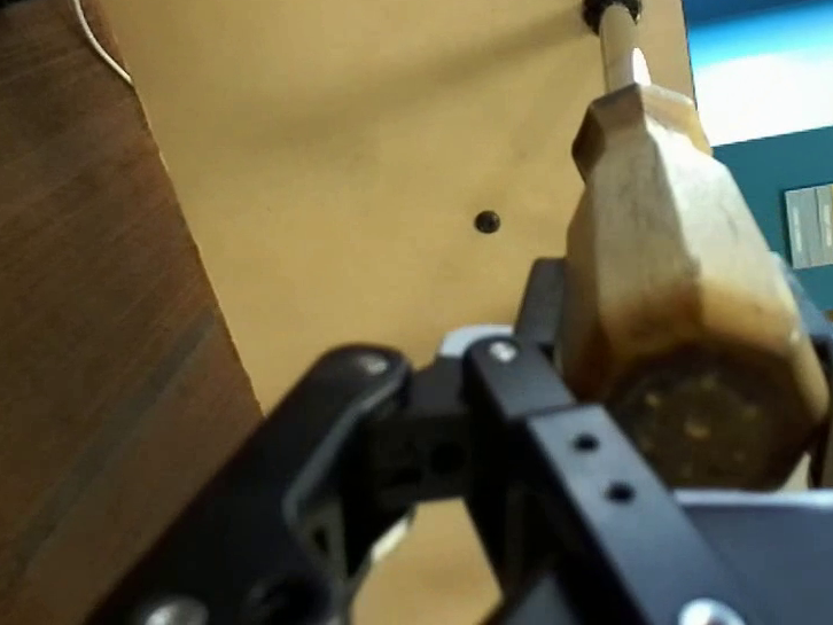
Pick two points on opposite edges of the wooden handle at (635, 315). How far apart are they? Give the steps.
Real size ≈ 3.4 cm
Opposite edges: (563, 349), (770, 253)
Size in the image = √((770 − 563)² + (349 − 253)²) = 228 px
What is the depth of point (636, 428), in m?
0.114
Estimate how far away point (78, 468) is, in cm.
128.6
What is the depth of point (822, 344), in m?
0.136
